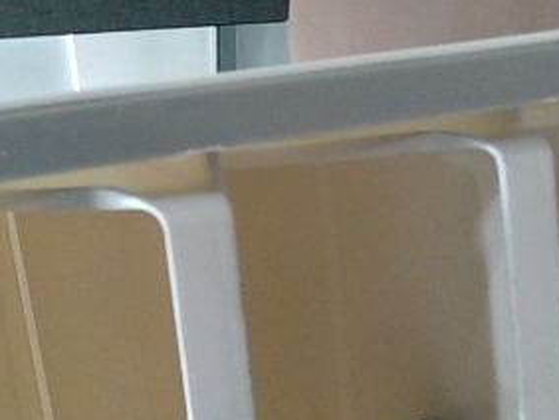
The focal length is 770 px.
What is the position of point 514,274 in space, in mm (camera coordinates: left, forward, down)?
(-46, 150, 13)

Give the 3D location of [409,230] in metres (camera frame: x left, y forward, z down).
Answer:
(-0.035, 0.206, 0.006)

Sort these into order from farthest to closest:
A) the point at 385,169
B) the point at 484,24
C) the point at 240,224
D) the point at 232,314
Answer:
the point at 484,24 > the point at 240,224 > the point at 385,169 > the point at 232,314

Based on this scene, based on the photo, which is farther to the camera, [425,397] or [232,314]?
[425,397]

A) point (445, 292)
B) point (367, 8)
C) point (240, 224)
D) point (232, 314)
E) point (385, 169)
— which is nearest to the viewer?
point (232, 314)

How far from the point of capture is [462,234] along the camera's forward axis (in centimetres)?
17.0

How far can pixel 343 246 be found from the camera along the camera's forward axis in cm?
25.8

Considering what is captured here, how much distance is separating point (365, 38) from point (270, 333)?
240mm

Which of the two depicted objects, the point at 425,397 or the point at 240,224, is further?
the point at 240,224

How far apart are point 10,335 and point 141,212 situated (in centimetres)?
6.1

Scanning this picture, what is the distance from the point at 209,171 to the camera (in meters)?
0.13

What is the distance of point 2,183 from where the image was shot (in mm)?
124

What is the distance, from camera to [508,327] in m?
0.15

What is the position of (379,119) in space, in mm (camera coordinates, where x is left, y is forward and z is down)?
(-18, 135, -16)

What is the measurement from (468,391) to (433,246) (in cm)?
3.6

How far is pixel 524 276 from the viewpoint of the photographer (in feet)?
0.49

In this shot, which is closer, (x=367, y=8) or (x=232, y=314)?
(x=232, y=314)

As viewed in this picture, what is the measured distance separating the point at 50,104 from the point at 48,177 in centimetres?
1.2

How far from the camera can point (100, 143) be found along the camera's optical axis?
0.410 feet

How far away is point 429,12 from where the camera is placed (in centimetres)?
38.0

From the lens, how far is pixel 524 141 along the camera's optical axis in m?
0.15

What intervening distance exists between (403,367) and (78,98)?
0.456ft
